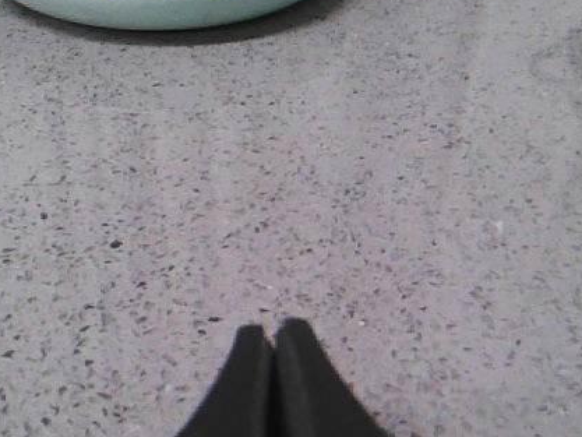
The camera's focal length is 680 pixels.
Depth estimate for pixel column 224, row 398, please. Use a full sentence. -> The distance between the camera and pixel column 224, row 398 comes out to 8.9 cm.
Say how much deeper pixel column 369, row 215 sits than pixel column 203, row 312. Use a full sentence. -> How much farther pixel column 369, row 215 is than pixel column 203, row 312 from the camera: 3.2 cm.
Say the depth of pixel column 316, row 191. Use a full sentence. -> Along the camera's viewing axis, pixel column 316, row 191 is 22.7 cm out.
Of the two, pixel column 578, row 316 and pixel column 116, row 436, which one is farther back? Use a full sentence. -> When pixel column 578, row 316 and pixel column 116, row 436 are compared by camera distance, the farther is pixel column 578, row 316.
Estimate the camera's range to pixel column 291, row 74. Use a full sentence. -> Pixel column 291, row 74 sits 28.9 cm from the camera.
How long would a straight line from pixel column 291, row 74 to pixel column 316, row 191 be? Use a full sentence. -> Pixel column 291, row 74 and pixel column 316, row 191 are 8.2 cm apart.
How far does pixel column 203, row 312 sit from pixel column 369, row 215? Use a full sentence. -> Measured point to point, pixel column 369, row 215 and pixel column 203, row 312 are 6.4 cm apart.
